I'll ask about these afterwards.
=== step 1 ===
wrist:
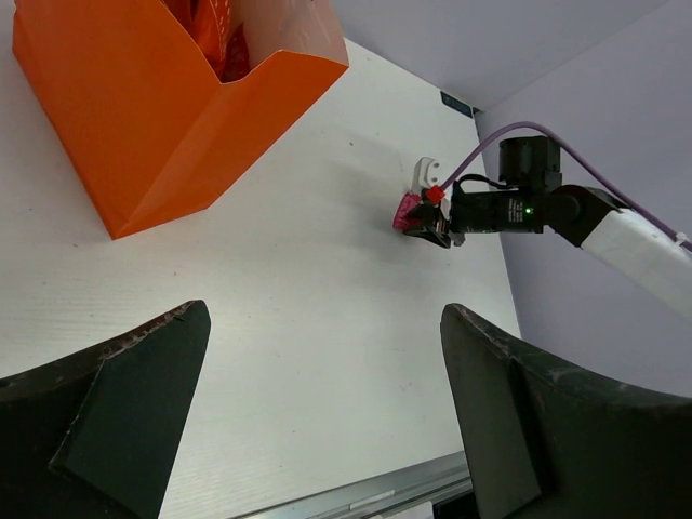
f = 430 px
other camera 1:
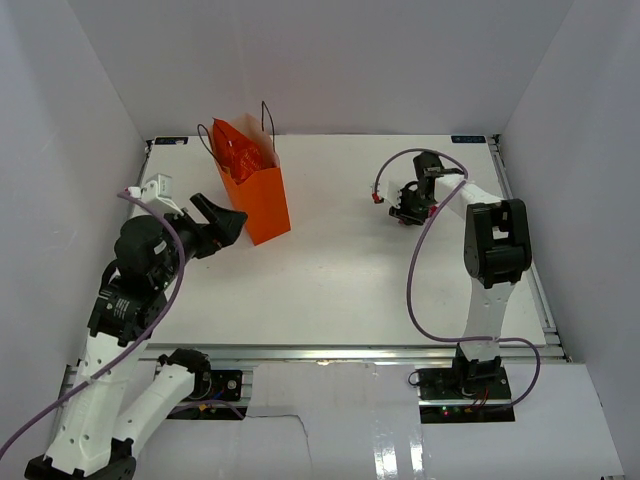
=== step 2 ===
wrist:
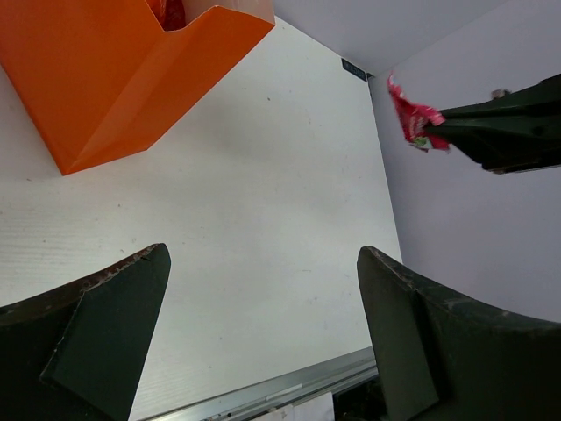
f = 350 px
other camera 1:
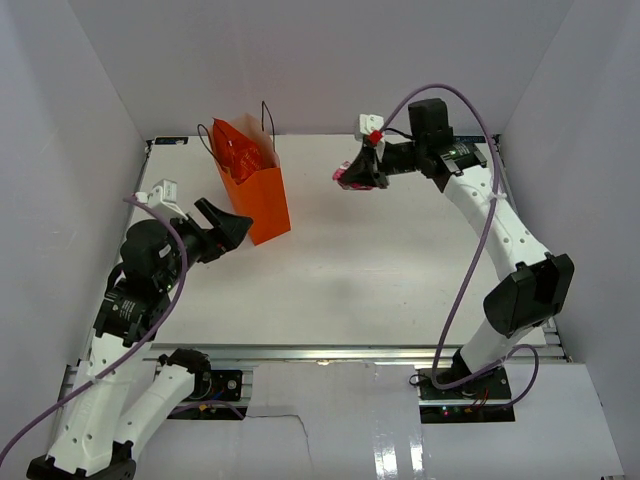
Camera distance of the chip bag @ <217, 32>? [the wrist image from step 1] The estimated depth of the chip bag @ <217, 32> from the camera is 0.285m.
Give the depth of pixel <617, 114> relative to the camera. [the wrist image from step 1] The distance from the camera to pixel <617, 114> comes out to 0.781m.
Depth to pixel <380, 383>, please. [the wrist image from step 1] From the lens, pixel <380, 383> is about 0.576m away.
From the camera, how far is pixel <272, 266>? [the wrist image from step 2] The distance from the camera to pixel <272, 266> is 0.560m.
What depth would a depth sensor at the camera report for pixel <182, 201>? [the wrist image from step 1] The depth of pixel <182, 201> is 0.409m.
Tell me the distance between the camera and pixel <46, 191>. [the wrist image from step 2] The distance from the camera to pixel <46, 191> comes out to 0.371m.
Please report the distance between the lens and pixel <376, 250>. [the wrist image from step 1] From where the picture was taken, pixel <376, 250> is about 0.645m away.
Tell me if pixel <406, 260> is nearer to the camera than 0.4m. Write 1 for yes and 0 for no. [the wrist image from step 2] 0
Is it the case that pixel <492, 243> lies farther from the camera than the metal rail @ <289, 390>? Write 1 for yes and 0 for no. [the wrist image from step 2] 1
